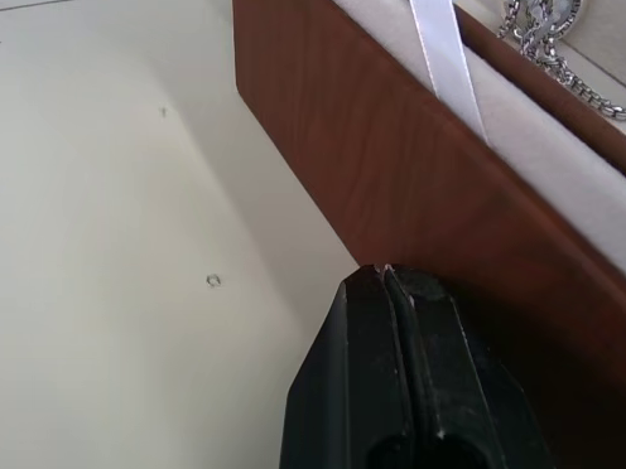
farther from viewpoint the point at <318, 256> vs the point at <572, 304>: point at <318, 256>
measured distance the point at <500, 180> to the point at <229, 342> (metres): 0.065
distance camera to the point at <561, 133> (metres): 0.068
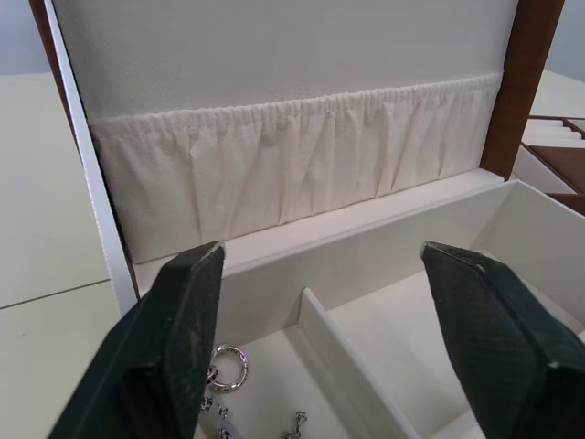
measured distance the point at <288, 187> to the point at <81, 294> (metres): 0.132
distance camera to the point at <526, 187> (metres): 0.211
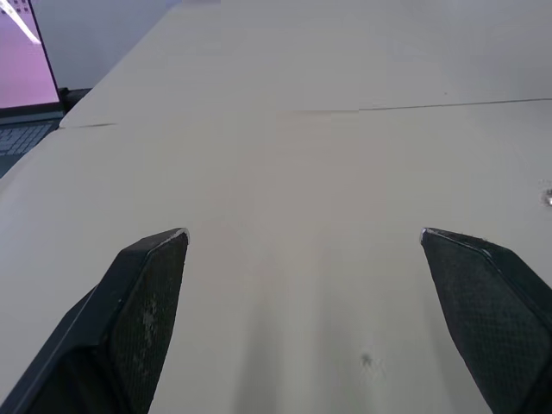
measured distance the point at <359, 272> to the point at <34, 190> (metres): 0.245
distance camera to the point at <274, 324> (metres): 0.153
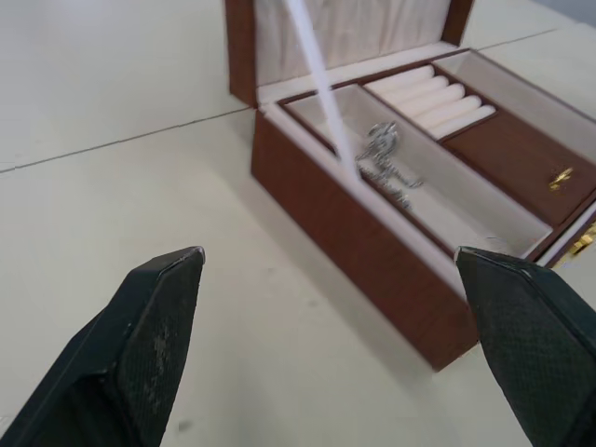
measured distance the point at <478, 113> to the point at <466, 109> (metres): 0.009
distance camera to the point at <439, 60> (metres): 0.297
